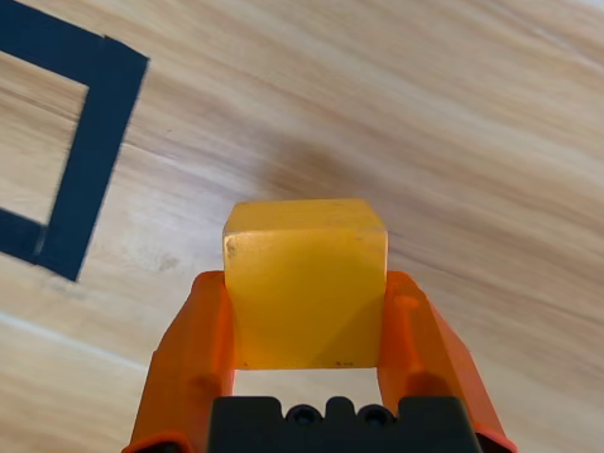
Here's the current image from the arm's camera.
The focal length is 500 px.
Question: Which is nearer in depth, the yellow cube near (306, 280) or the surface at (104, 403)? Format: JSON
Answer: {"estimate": "yellow cube near (306, 280)"}

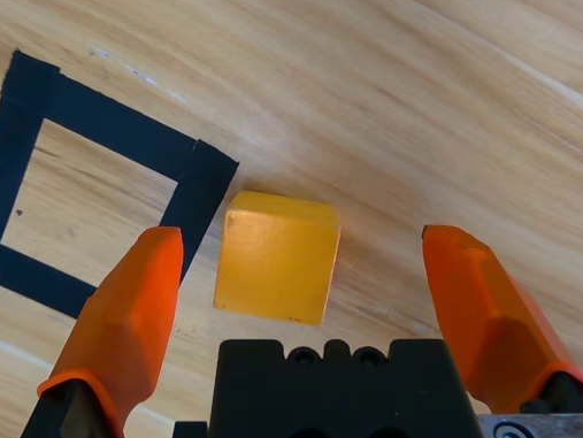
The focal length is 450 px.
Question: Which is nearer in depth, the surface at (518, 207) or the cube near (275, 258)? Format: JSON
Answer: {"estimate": "cube near (275, 258)"}

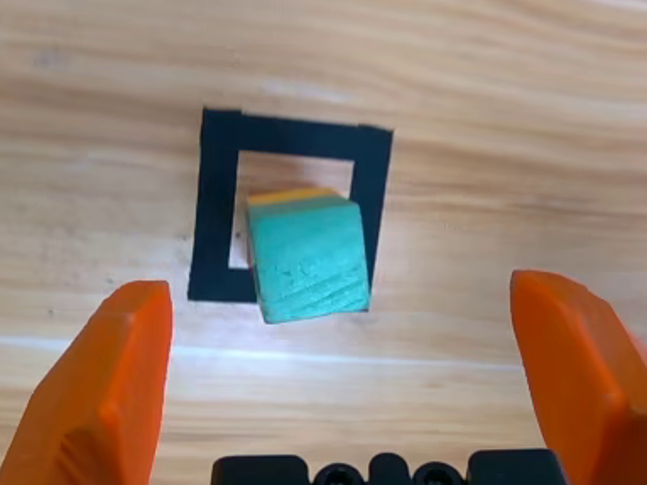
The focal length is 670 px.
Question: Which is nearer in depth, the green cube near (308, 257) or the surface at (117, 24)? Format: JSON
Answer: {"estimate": "green cube near (308, 257)"}

